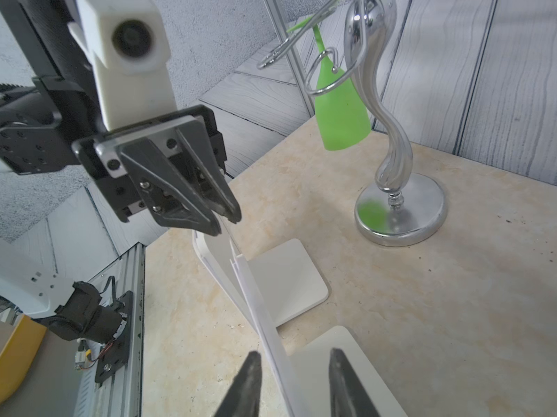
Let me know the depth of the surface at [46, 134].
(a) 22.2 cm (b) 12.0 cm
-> a
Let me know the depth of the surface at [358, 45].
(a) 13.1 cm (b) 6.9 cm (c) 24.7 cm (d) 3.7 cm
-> c
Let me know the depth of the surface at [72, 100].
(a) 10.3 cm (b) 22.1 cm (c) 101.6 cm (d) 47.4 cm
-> b
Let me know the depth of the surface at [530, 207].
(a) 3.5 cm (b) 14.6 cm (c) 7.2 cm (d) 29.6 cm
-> d
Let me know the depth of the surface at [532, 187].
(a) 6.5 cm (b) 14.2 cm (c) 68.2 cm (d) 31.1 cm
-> d
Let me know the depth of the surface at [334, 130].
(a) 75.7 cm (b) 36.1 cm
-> b
